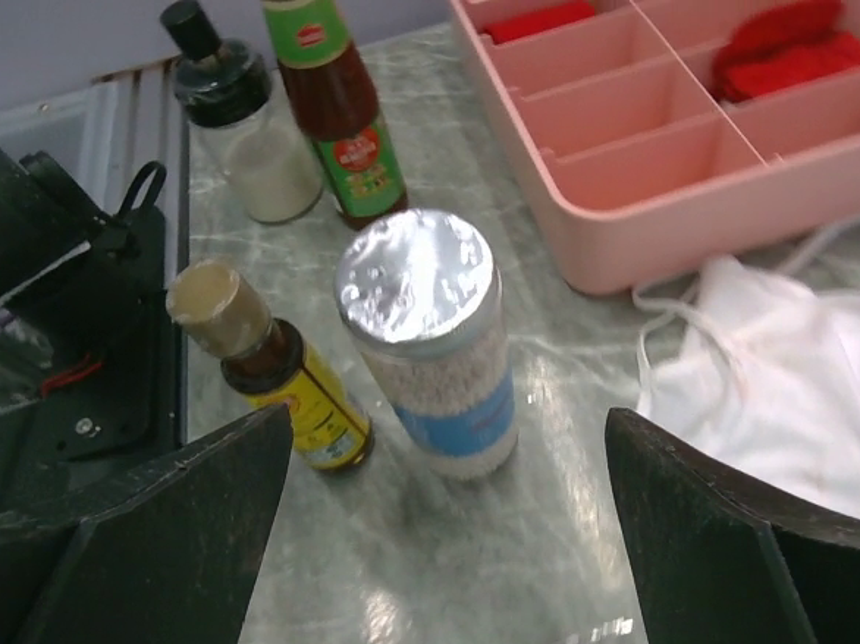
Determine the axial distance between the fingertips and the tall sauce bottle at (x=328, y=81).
roughly 230mm
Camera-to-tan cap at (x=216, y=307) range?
roughly 199mm
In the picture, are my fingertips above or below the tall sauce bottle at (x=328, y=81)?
below
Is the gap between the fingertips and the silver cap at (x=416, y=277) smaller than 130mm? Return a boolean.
true
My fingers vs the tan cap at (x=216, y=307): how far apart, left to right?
81mm left
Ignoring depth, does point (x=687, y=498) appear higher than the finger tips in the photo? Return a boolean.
false
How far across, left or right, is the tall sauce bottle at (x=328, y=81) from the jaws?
71mm left
